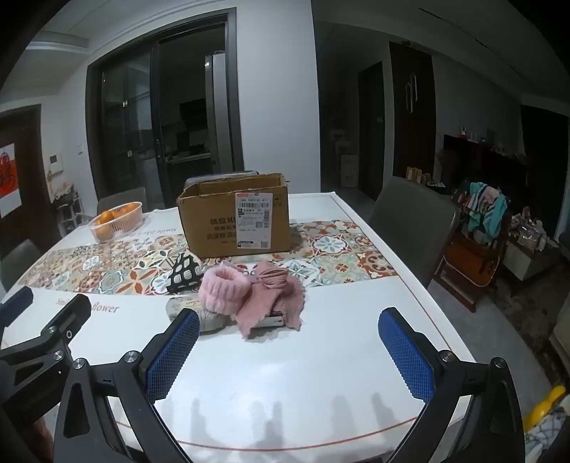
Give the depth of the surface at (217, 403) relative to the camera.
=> 20.1 cm
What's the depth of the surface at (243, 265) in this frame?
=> 45.8 cm
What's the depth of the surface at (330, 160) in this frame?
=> 362.7 cm
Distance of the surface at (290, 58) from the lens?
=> 119.1 cm
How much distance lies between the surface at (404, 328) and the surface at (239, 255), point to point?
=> 43.5 cm
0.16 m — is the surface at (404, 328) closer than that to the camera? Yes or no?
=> Yes
